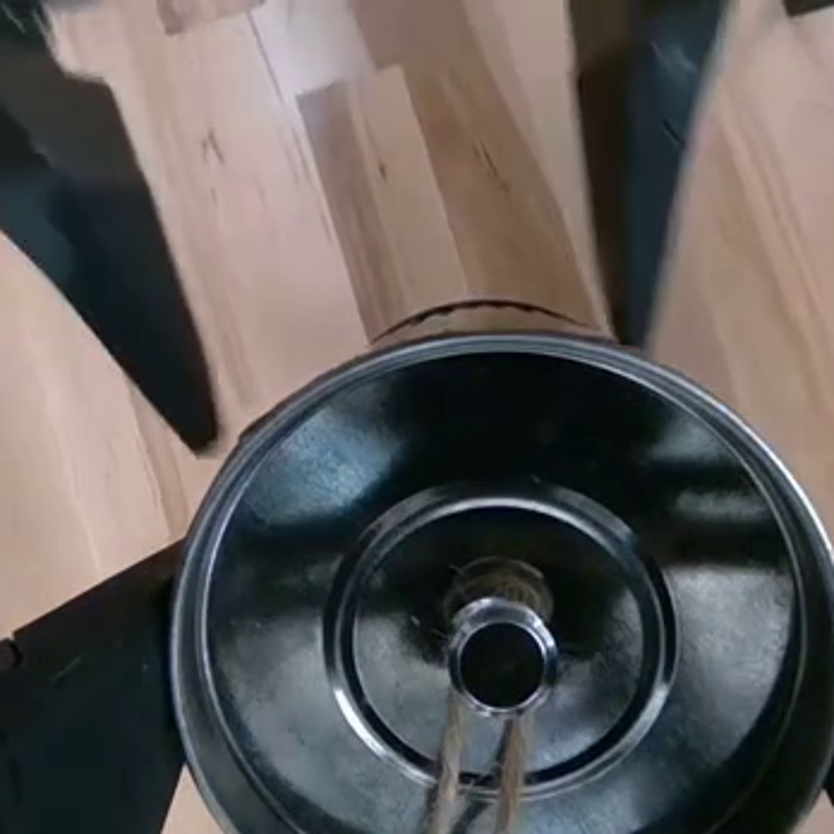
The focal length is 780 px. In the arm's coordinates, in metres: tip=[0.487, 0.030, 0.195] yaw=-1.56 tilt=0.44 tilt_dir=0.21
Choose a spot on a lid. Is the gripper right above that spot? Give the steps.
Lid: at (514, 454)
Spot straight below the gripper: (497, 565)
Error right in the image ≈ 0.002 m
Error up in the image ≈ 0.015 m
Image right, in the arm's axes = (cos(yaw), sin(yaw)) = (cos(-1.56), sin(-1.56)) = (0.011, -1.000)
Image up, in the arm's axes = (-sin(yaw), cos(yaw)) = (1.000, 0.011)
Move = error right × image right + error up × image up = 0.002 × (0.011, -1.000) + 0.015 × (1.000, 0.011) = (0.015, -0.002) m
Goal = tip + move = (0.487, 0.030) + (0.015, -0.002) = (0.502, 0.028) m
Distance to move = √(0.015² + (-0.002)²) = 0.015 m
Lined up (within 0.02 m)? 0.015 < 0.02, so yes
